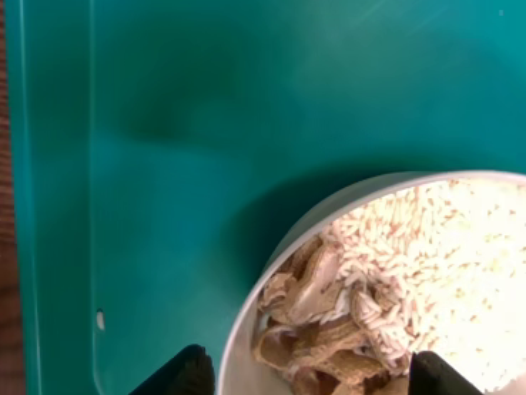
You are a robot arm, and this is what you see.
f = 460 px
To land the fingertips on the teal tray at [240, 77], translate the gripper 2.0 cm left, 4.6 cm up and 6.8 cm forward.
